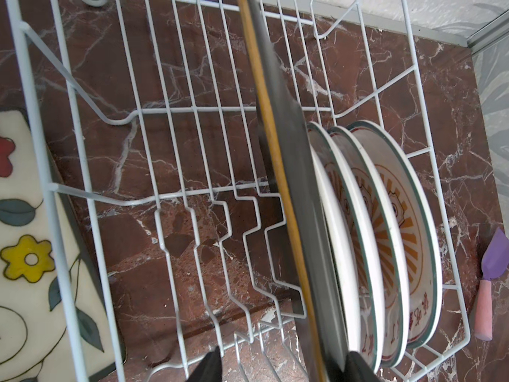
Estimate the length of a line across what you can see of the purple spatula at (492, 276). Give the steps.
Real size ≈ 20.1 cm
Edges: (477, 337), (503, 233)
Apparent size = √((503 - 477)² + (337 - 233)²) = 107 px
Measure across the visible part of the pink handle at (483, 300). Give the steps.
Real size ≈ 10.5 cm
Edges: (483, 279), (483, 340)
Apparent size = 340 - 279 = 61 px
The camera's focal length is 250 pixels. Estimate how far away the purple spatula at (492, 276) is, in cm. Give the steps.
Depth = focal length × real size / apparent size = 250 × 20.1 / 107 = 47.0 cm
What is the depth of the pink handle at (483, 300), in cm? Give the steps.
Depth = focal length × real size / apparent size = 250 × 10.5 / 61 = 43.0 cm
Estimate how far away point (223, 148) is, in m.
0.290
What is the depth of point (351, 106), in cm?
38.2
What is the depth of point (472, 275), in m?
0.477
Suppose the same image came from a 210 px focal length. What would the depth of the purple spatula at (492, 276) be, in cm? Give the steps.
Depth = focal length × real size / apparent size = 210 × 20.1 / 107 = 39.4 cm
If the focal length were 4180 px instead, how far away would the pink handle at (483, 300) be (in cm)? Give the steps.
Depth = focal length × real size / apparent size = 4180 × 10.5 / 61 = 719.5 cm
